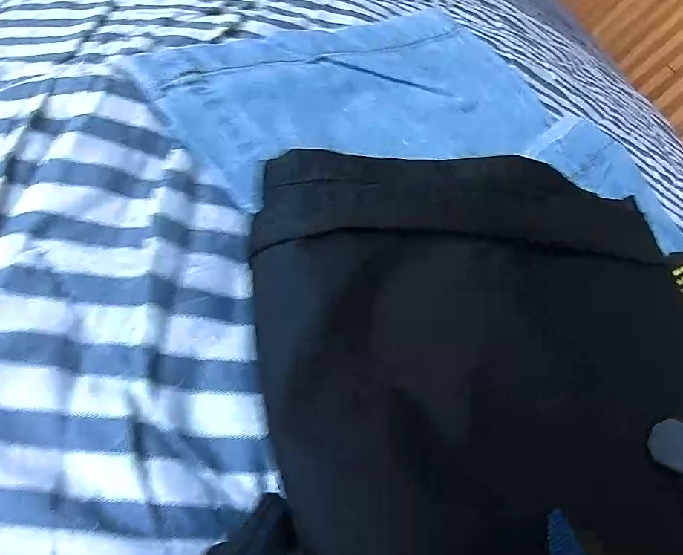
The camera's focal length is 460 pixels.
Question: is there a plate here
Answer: No.

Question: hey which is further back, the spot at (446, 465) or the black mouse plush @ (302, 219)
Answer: Can't see any black mouse plush.

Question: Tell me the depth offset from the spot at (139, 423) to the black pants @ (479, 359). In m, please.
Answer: 0.020 m.

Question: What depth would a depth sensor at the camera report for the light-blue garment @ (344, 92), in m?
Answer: 0.232 m.

